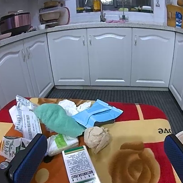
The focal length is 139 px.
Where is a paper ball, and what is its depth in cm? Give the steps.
Location: (96, 137)
Edges: (86, 145), (107, 128)
Size in pixels = sqrt((107 - 86)^2 + (145 - 128)^2) = 27 px
Real size: about 5.8 cm
Depth = focal length * real size / size in pixels = 139 * 5.8 / 27 = 29.9 cm
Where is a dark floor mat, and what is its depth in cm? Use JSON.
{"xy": [113, 95], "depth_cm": 152.0}
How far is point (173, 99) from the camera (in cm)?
140.1
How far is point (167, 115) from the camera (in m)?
1.173
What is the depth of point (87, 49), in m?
1.413
